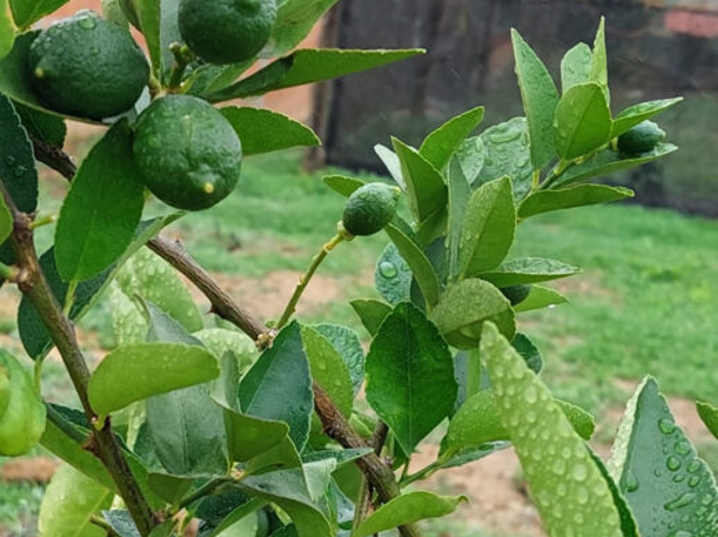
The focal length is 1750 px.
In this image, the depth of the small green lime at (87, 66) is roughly 50.0 centimetres.
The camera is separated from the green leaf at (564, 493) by 48.1 centimetres.
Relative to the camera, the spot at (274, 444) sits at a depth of 54.3 centimetres.
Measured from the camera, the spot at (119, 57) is 50.9 centimetres away.
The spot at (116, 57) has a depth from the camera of 50.8 centimetres.
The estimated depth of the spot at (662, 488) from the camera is 56.8 centimetres.
